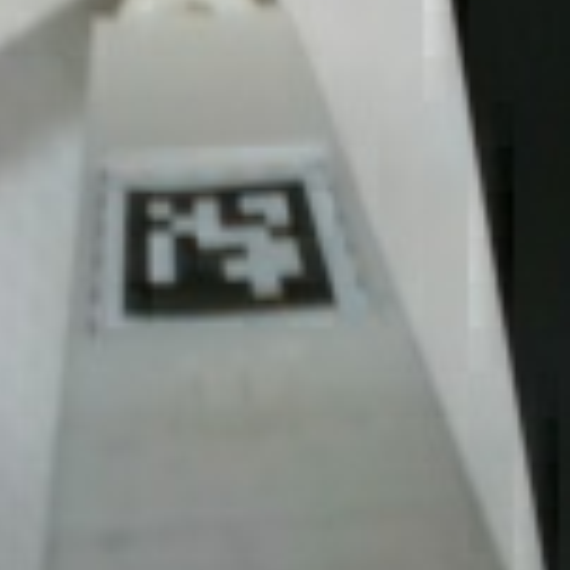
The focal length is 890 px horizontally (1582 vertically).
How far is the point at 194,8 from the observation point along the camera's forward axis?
0.492 feet

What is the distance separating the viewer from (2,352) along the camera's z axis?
0.603 ft

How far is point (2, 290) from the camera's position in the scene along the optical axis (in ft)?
0.595

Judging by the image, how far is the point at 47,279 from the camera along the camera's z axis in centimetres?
18.2

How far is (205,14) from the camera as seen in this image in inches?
5.88

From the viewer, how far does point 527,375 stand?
0.199 m

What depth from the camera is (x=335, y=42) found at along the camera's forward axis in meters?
0.152

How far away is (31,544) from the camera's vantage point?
19.2cm

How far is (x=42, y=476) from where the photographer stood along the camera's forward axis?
190 millimetres
